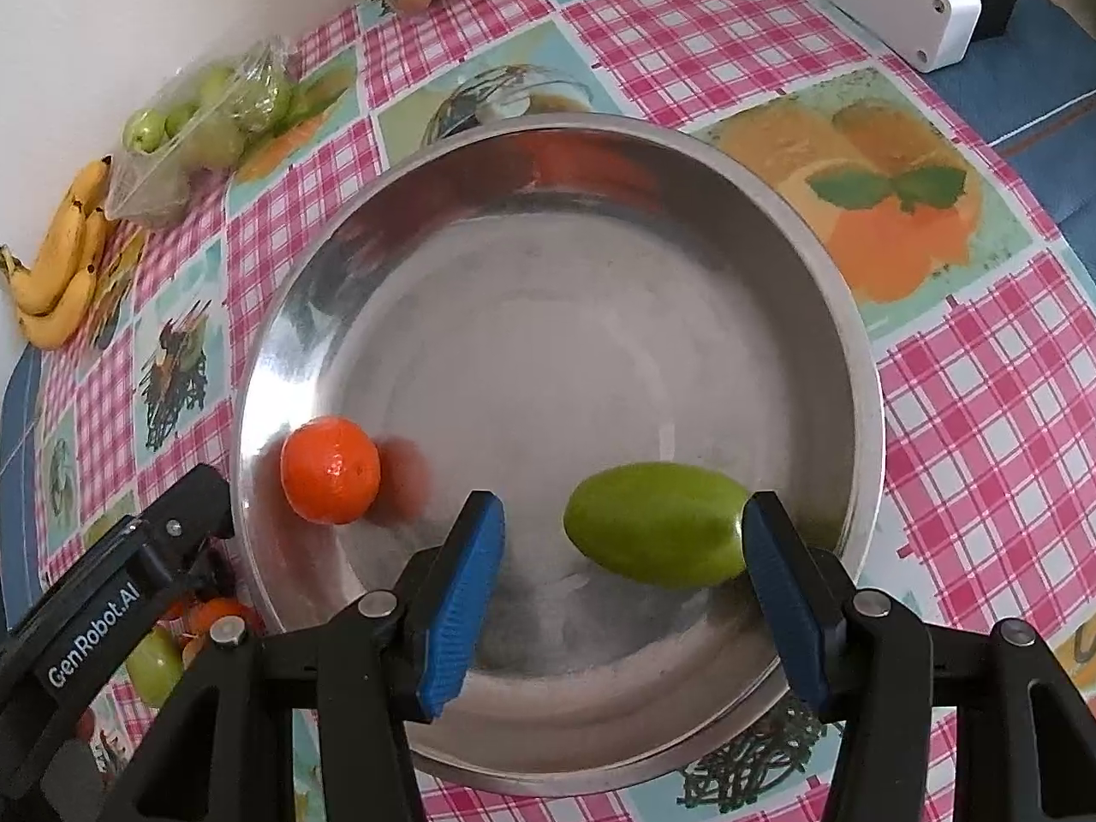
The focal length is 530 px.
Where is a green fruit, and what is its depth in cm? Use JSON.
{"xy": [657, 523], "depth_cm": 13.2}
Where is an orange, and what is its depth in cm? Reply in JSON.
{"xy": [329, 458], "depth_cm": 15.7}
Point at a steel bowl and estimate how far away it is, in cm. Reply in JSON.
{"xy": [552, 300], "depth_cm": 19.3}
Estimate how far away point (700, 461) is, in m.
0.164
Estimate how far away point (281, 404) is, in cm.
18.5
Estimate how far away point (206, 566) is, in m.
0.172
